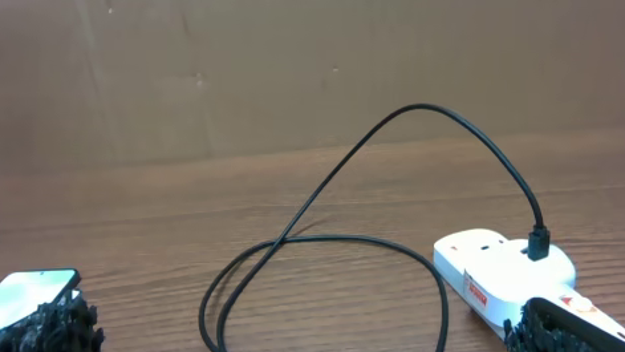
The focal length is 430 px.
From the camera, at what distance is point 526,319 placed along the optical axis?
0.09 metres

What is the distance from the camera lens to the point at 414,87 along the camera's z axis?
60.0 centimetres

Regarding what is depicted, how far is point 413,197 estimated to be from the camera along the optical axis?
49.4 centimetres

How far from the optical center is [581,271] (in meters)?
0.36

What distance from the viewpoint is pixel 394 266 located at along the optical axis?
0.39 m

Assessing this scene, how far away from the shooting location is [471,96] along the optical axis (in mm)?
604

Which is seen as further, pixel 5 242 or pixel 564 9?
pixel 564 9

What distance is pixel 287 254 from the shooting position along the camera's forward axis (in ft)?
1.39

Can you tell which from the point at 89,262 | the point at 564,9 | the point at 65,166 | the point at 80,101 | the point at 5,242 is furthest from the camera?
the point at 65,166

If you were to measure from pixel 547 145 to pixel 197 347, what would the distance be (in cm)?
50.1

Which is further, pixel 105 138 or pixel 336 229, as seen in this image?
pixel 105 138

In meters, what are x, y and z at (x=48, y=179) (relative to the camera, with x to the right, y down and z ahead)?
(-0.393, 0.006, 0.637)

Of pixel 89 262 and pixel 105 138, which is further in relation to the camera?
pixel 105 138

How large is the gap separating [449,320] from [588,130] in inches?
17.11

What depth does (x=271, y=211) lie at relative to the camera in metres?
0.49

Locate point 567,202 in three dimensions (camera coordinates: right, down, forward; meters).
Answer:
(0.269, 0.028, 0.453)

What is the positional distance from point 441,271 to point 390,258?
49 millimetres

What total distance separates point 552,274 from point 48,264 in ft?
1.51

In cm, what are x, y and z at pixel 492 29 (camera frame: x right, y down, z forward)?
(24.0, -19.4, 56.3)

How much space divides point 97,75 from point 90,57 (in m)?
0.03

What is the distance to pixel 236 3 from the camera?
556 millimetres

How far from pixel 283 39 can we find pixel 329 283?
13.56 inches

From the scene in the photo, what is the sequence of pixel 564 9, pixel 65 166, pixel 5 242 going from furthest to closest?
pixel 65 166 > pixel 564 9 > pixel 5 242
